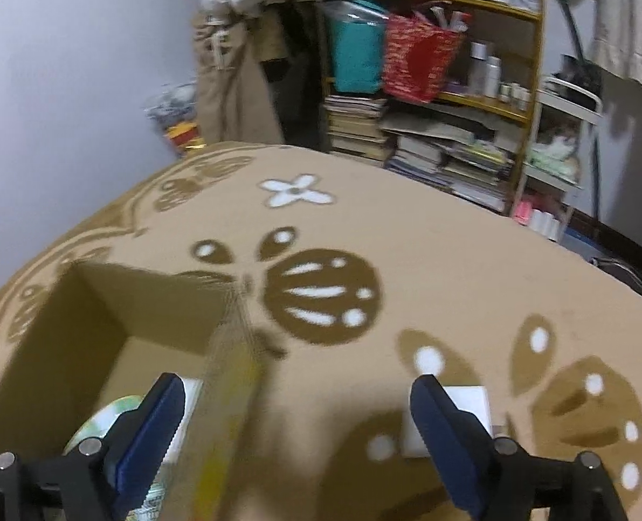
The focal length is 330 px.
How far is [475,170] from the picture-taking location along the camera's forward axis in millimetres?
984

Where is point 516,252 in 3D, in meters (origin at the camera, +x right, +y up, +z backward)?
(0.237, 0.014, -0.353)

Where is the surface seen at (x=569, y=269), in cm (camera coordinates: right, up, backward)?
(31.4, -0.4, -33.4)

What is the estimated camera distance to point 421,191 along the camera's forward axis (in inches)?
17.60

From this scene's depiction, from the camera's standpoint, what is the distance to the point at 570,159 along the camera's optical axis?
0.753 metres

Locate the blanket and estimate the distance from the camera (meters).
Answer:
(460, 265), 0.335 meters

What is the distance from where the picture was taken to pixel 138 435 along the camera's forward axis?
0.068 m

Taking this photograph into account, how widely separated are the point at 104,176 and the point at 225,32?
2.249 ft

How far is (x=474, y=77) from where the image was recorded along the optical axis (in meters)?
0.840

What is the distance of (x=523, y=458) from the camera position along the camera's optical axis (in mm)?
62

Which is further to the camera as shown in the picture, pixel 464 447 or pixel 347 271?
pixel 347 271

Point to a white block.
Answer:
[470, 405]

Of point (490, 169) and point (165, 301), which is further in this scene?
point (490, 169)

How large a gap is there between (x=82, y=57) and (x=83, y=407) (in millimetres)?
1180

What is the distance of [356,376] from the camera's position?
0.251 meters

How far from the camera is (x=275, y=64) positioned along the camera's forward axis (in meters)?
1.045

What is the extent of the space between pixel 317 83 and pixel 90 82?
0.824 meters

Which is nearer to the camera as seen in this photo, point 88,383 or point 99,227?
point 88,383

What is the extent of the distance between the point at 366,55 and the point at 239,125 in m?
0.537
